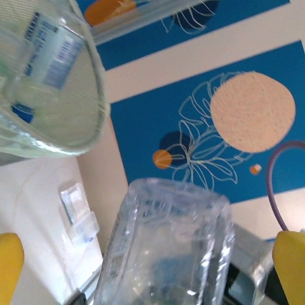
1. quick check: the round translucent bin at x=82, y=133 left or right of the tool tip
left
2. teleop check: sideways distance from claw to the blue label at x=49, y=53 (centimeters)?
left 11.6cm
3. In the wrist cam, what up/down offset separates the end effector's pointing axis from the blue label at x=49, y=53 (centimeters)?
up 4.9cm
